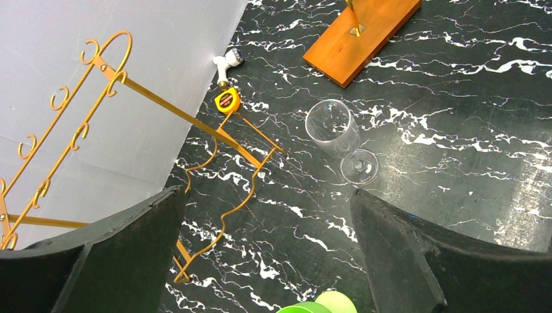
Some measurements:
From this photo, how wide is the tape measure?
0.06 m
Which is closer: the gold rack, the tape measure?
the gold rack
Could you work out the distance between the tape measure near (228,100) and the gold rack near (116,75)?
0.36 m
